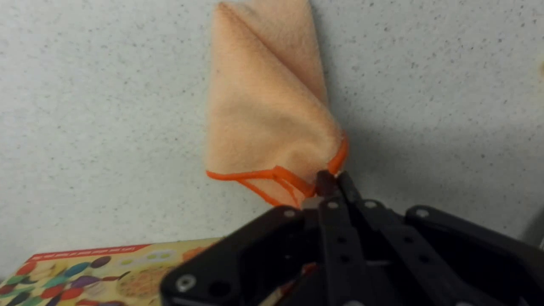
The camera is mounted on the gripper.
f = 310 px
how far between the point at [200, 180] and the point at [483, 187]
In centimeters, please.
22.1cm.

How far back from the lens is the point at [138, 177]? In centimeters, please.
26.0cm.

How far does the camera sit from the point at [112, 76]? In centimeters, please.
23.0cm.

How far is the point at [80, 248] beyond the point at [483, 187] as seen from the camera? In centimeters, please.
5.4cm.

